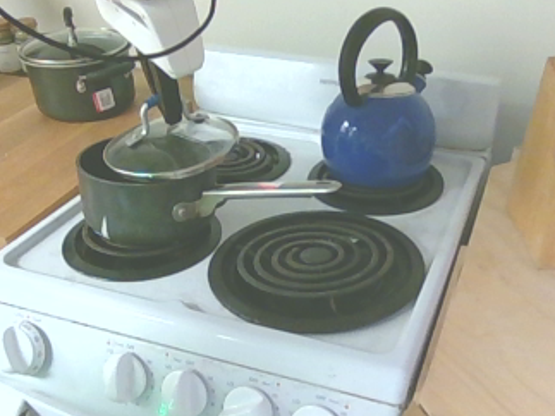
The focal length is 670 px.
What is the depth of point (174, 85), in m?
0.72
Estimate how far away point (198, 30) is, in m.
0.61
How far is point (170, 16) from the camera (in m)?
0.59
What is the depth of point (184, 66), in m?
0.62
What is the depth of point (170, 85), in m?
0.71
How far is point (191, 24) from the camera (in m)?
0.60
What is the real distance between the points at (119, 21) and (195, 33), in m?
0.13
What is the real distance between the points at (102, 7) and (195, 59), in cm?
17.9
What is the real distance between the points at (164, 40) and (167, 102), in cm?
13.5
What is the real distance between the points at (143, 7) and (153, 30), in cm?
2.0
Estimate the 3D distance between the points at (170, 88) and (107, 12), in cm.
10.5
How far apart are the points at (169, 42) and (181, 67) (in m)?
0.03
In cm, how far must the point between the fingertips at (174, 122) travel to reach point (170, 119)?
1.5
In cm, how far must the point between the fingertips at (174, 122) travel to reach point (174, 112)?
2.0
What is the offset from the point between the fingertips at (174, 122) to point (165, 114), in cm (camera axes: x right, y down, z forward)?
-0.5, -0.5, -2.3
